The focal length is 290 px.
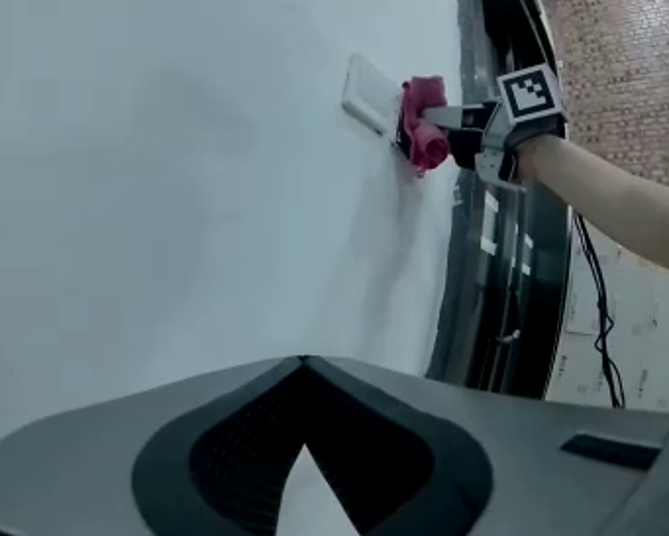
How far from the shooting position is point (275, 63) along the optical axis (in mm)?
240

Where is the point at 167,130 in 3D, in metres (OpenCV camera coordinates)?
(-0.129, -0.101, 0.190)

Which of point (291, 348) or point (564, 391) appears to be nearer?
point (291, 348)

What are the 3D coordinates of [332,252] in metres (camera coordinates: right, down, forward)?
(-0.002, -0.017, 0.323)

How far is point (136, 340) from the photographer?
20.2 centimetres

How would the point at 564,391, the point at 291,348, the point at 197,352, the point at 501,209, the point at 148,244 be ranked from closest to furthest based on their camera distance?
the point at 148,244 < the point at 197,352 < the point at 291,348 < the point at 501,209 < the point at 564,391

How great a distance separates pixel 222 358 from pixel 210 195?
14.1cm

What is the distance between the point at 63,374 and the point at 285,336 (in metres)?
0.191

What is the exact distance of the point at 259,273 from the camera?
0.266 metres

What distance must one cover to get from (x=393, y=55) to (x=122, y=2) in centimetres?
35.7

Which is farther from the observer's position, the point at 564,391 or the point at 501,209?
the point at 564,391

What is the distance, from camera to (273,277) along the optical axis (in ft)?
0.908

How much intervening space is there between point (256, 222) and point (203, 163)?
2.74 inches

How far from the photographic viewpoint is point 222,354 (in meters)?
0.252

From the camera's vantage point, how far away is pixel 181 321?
22.4cm

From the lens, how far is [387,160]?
1.208 feet

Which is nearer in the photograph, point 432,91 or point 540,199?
point 432,91

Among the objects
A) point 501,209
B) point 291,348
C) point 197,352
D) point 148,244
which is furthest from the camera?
point 501,209

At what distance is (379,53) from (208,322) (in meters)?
0.393

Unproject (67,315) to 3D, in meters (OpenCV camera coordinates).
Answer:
(-0.182, 0.043, 0.166)

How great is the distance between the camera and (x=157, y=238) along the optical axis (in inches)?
7.93

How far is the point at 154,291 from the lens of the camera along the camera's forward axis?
0.206m

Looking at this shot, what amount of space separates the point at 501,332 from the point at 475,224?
2.959 feet
